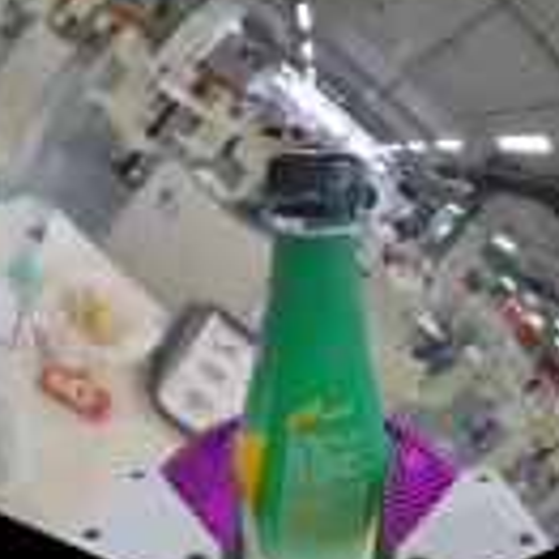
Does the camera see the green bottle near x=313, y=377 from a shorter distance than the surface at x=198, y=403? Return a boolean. True
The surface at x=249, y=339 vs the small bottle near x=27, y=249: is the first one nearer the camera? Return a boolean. False
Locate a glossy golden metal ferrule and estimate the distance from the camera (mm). Not visible
